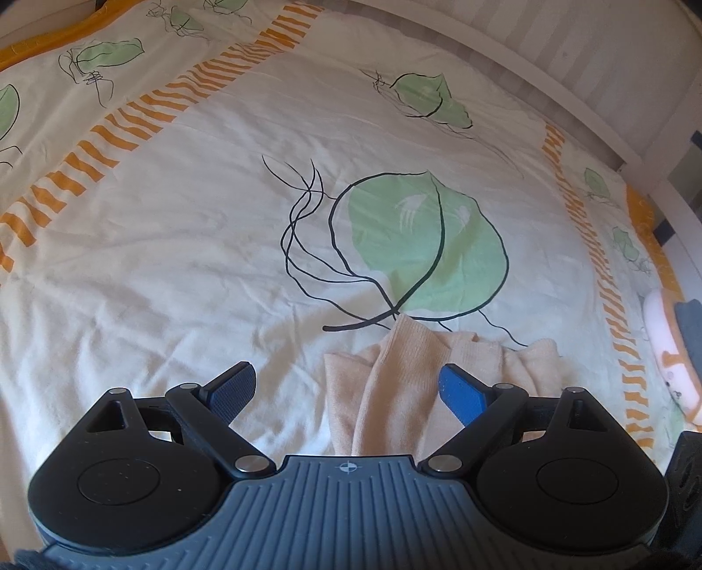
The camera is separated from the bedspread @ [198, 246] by 27.2 cm.
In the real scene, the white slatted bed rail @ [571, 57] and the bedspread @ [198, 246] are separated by 121.9 cm, point to point.
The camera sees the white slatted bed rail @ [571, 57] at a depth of 67.6 cm.
